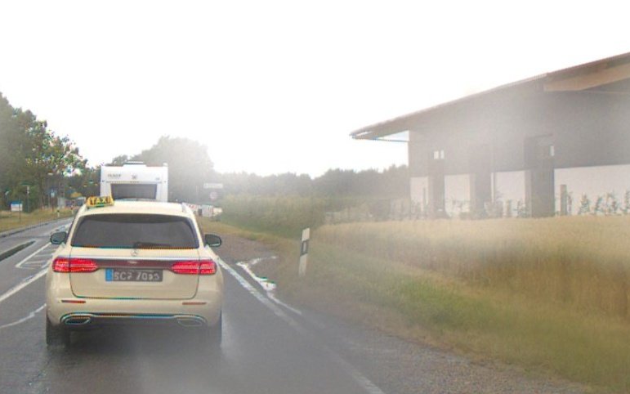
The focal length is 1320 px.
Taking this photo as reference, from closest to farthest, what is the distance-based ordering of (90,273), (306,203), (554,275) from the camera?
(90,273)
(554,275)
(306,203)

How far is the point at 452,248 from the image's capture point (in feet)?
102

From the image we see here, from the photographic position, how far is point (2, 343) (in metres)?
13.8

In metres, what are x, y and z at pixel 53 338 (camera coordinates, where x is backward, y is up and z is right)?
(-12.60, -1.31, -2.53)

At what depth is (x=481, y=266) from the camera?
28.5m

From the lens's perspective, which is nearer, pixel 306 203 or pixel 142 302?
pixel 142 302

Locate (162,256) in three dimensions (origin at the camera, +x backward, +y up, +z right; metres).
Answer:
(-12.65, -0.54, -1.47)

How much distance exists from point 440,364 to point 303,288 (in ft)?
26.4

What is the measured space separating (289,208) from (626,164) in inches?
670

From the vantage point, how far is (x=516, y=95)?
78416mm

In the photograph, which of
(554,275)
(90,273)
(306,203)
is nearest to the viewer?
(90,273)

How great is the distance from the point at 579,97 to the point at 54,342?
6440 cm

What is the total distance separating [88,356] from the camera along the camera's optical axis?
12.5m

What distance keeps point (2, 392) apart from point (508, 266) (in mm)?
17548

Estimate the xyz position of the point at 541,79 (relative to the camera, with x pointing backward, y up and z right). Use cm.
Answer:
(-6400, 526, 1055)

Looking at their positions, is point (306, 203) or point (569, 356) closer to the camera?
point (569, 356)

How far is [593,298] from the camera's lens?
2194 cm

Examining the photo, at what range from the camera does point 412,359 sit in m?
13.5

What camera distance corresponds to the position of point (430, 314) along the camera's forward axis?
16659 mm

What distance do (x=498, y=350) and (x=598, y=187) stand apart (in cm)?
5972

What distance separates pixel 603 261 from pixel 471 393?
1055cm

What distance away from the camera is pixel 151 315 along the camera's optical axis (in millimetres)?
12545
